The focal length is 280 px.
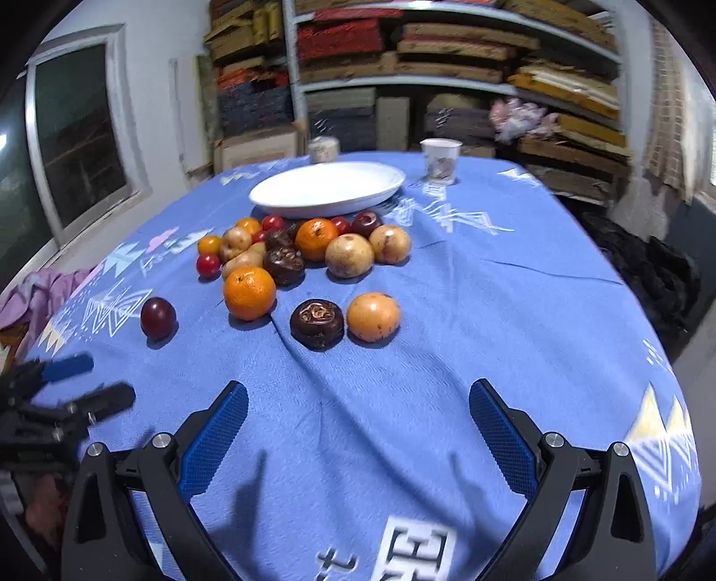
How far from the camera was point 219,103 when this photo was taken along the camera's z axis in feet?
4.269

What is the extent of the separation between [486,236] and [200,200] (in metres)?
0.614

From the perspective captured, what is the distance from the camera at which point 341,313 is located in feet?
0.692

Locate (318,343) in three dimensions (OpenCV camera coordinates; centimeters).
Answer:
(-3.0, 2.8, 19.9)

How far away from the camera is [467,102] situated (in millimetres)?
1097

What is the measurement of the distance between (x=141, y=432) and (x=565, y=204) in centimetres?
177.8

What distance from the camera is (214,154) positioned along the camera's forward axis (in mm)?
1405

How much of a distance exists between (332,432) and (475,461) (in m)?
0.083

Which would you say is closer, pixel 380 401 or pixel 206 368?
pixel 380 401

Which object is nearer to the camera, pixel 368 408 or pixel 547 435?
pixel 547 435

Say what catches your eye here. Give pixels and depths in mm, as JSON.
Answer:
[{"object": "dark brown fruit", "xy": [317, 323], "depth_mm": 197}, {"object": "small orange fruit", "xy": [374, 316], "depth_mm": 195}, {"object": "paper cup", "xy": [441, 160], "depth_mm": 443}, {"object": "white plate", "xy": [329, 188], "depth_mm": 471}, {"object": "large orange", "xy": [249, 293], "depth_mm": 212}, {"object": "can", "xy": [323, 150], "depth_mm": 511}]

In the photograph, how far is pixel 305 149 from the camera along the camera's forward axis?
137.4 cm

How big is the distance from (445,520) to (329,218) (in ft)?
1.181

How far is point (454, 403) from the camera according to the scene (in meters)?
0.157

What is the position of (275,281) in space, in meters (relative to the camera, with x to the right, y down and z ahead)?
(-0.081, -0.022, 0.258)

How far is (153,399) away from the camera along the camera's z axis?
16.5cm

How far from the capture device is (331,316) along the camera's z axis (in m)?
0.204

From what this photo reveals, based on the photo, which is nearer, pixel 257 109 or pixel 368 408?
pixel 368 408
